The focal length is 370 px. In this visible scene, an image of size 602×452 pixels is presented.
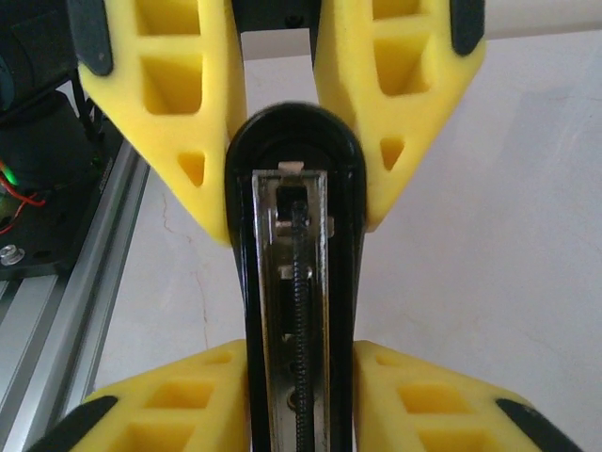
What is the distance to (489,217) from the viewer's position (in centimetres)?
25.5

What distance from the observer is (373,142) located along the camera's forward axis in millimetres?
69

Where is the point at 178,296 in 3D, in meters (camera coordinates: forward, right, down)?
(0.218, -0.071, 0.041)

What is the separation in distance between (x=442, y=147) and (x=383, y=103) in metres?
0.279

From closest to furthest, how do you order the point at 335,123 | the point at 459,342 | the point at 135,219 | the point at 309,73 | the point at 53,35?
the point at 335,123 → the point at 459,342 → the point at 53,35 → the point at 135,219 → the point at 309,73

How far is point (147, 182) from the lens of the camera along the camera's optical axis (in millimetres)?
300

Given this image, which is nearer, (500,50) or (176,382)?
(176,382)

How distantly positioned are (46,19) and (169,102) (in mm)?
214

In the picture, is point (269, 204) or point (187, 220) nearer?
point (269, 204)

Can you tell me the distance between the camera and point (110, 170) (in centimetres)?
30.6

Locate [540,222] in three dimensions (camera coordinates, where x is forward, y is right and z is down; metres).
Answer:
(0.250, 0.164, -0.002)

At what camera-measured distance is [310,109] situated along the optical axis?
0.067m

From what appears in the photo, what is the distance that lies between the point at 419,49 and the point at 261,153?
0.116 ft

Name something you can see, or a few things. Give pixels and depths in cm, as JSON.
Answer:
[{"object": "stapler", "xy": [296, 273], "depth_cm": 6.9}]

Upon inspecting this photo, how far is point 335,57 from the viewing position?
0.070m

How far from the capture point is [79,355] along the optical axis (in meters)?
0.195

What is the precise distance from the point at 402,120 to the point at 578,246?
231 millimetres

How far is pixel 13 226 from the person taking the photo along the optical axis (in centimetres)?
25.3
